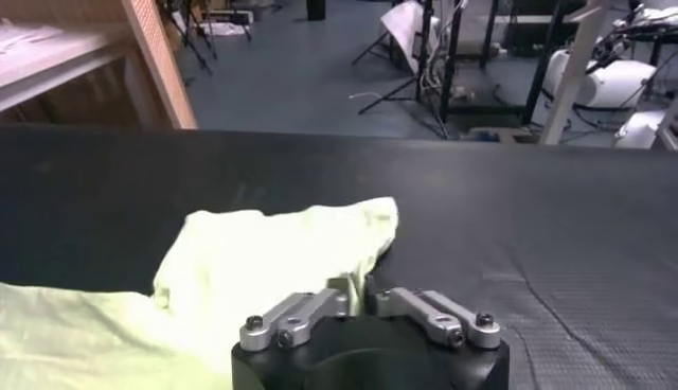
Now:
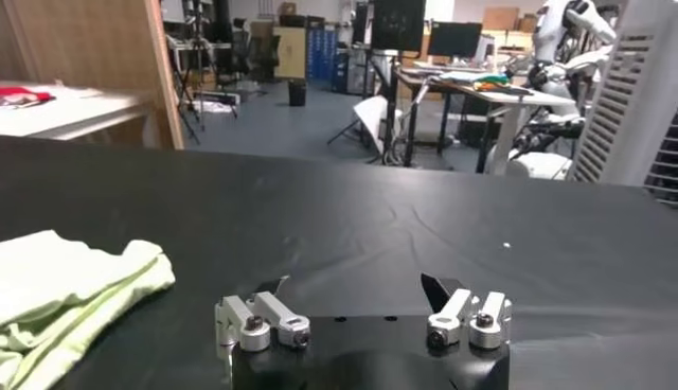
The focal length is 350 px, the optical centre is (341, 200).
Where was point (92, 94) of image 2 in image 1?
[48, 35]
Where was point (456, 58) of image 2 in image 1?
out of view
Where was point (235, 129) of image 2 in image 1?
[250, 55]
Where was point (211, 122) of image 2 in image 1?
[223, 48]
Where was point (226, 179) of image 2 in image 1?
[185, 191]
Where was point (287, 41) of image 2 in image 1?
out of view
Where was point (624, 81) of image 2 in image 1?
out of view
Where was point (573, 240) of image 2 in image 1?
out of view
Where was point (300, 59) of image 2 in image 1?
out of view
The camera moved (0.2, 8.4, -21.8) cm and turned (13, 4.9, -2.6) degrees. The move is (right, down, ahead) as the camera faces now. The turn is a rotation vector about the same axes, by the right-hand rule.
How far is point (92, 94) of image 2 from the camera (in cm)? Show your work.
In image 1: (48, 35)
Lens distortion: small
Without the rotation = (48, 35) rotated by (-13, -4.9, 2.6) degrees = (27, 102)
Disparity in x = 27 - 92 = -65 px
Pixels from centre = 27 - 341 = -314 px
Depth = (focal length * move right - pixels from centre * move ahead) / disparity = (350 * 0.2 - (-314) * (-21.8)) / (-65) = (70 - 6845.2) / (-65) = -6775.2 / (-65) = 104.2 cm
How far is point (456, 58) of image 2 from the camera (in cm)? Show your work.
In image 1: out of view, so can't triangulate
Depth ≈ 368.0 cm
